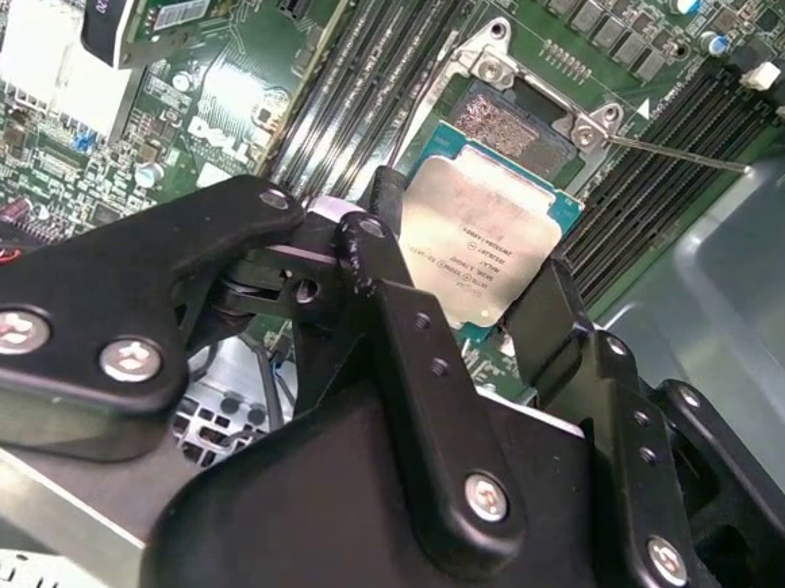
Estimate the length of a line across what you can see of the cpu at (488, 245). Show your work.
Real span ≈ 4.2 cm
Endpoints: (404, 195), (536, 275)
Span in pixels = √((536 − 404)² + (275 − 195)²) = 154 px
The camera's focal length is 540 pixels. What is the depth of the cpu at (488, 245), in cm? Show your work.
Depth = focal length × real span ÷ span in pixels = 540 × 4.2 ÷ 154 = 14.7 cm
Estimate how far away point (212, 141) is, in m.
0.22
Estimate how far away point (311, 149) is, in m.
0.22
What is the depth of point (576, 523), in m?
0.07
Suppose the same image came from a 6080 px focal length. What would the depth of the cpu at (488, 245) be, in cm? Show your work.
Depth = focal length × real span ÷ span in pixels = 6080 × 4.2 ÷ 154 = 165.8 cm
